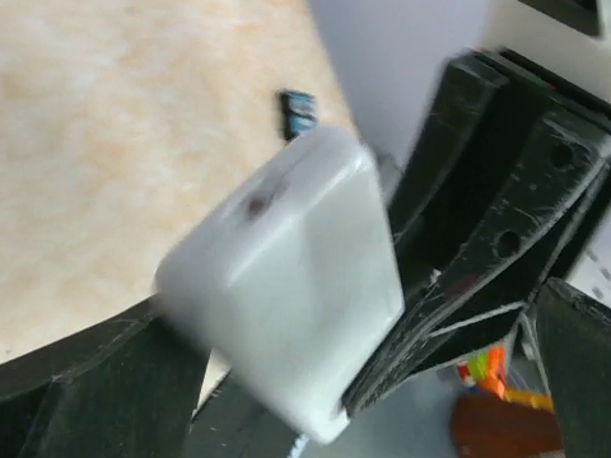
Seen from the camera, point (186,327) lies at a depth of 11.3 cm.
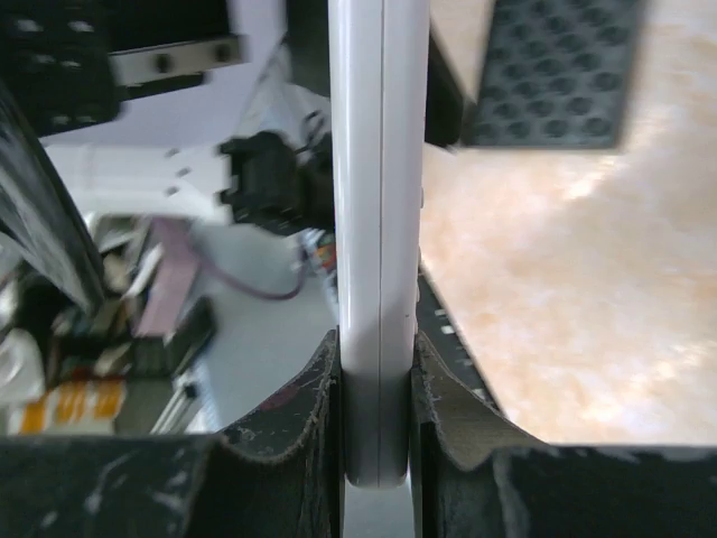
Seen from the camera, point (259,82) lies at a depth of 74.1 cm.
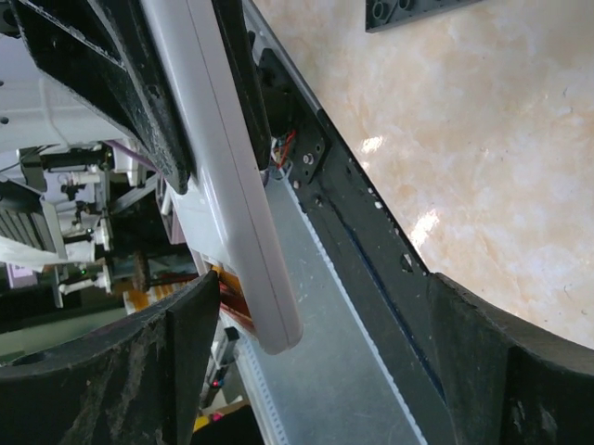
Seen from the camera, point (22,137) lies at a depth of 39.1 cm.
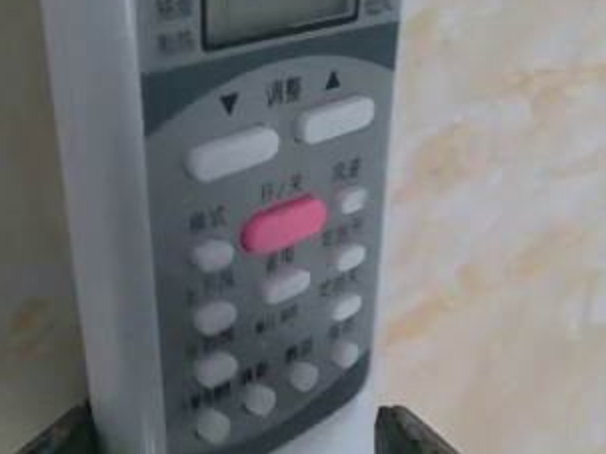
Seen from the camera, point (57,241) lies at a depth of 13.2 cm.
